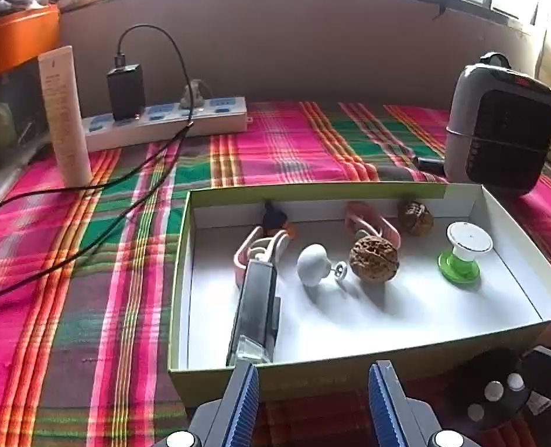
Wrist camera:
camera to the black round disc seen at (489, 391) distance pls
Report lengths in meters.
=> Its depth is about 0.137 m.
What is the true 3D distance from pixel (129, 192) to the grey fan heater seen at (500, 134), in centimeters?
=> About 35.5 cm, straight-line.
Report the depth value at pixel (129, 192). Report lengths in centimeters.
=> 32.5 cm from the camera.
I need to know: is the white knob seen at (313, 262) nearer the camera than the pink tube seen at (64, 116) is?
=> Yep
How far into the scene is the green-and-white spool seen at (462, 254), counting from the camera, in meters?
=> Estimated at 0.221 m.
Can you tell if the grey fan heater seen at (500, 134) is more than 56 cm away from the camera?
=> Nope
